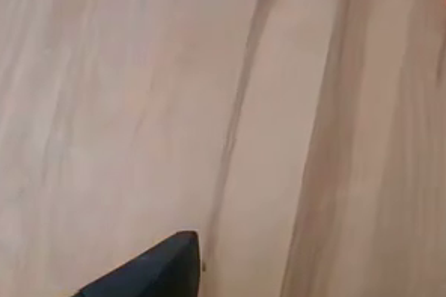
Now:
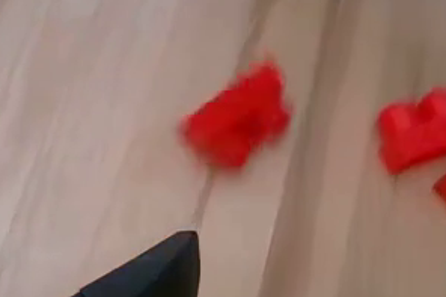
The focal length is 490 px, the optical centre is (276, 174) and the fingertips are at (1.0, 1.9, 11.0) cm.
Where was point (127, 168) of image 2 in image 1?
[162, 65]
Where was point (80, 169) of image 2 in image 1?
[115, 69]
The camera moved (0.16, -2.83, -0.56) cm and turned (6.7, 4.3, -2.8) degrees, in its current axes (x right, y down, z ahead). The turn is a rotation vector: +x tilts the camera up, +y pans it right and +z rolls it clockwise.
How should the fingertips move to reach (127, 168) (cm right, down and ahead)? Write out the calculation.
Same point in image 1: (162, 65)
Lens distortion: small
Corrected for the turn = (162, 65) rotated by (-6.7, -4.3, 2.8) degrees = (129, 116)
Disparity in y = 116 - 168 = -52 px
Pixels from centre = 116 - 174 = -58 px
Depth = (focal length * move down - pixels from centre * move ahead) / disparity = (490 * (-2.83) - (-58) * (-0.56)) / (-52) = (-1386.7 - 32.48) / (-52) = -1419.18 / (-52) = 27.3 cm
Right of the camera = (x - centre x) * depth / focal length = (127 - 276) * 27.3 / 490 = -8.3 cm
Down from the camera = (y - centre y) * depth / focal length = (168 - 174) * 27.3 / 490 = -0.3 cm
Offset = (right, down, depth) - fingertips = (-8.3, -0.3, 27.3) - (1.0, 1.9, 11.0) = (-9.3, -2.2, 16.3) cm
Between the fingers? no
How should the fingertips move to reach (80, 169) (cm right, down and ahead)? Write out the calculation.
Same point in image 1: (115, 69)
Lens distortion: small
Corrected for the turn = (115, 69) rotated by (-6.7, -4.3, 2.8) degrees = (81, 117)
Disparity in y = 117 - 169 = -52 px
Pixels from centre = 117 - 174 = -57 px
Depth = (focal length * move down - pixels from centre * move ahead) / disparity = (490 * (-2.83) - (-57) * (-0.56)) / (-52) = (-1386.7 - 31.92) / (-52) = -1418.62 / (-52) = 27.3 cm
Right of the camera = (x - centre x) * depth / focal length = (80 - 276) * 27.3 / 490 = -10.9 cm
Down from the camera = (y - centre y) * depth / focal length = (169 - 174) * 27.3 / 490 = -0.3 cm
Offset = (right, down, depth) - fingertips = (-10.9, -0.3, 27.3) - (1.0, 1.9, 11.0) = (-11.9, -2.2, 16.3) cm
Between the fingers? no
